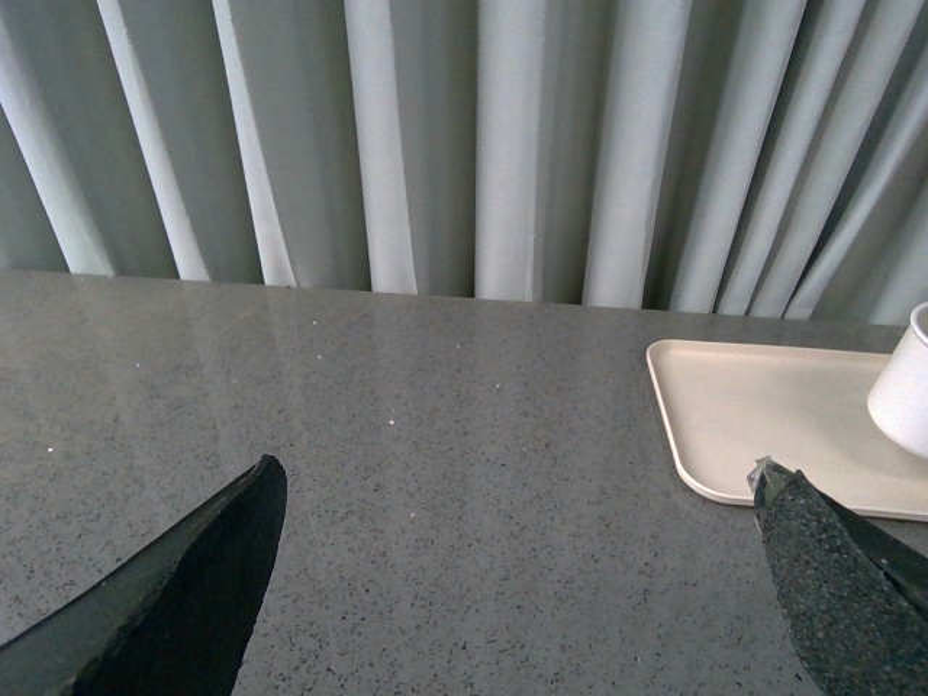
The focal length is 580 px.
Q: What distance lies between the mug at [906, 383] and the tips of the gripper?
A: 39.8 cm.
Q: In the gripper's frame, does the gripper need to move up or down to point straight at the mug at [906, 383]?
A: Down.
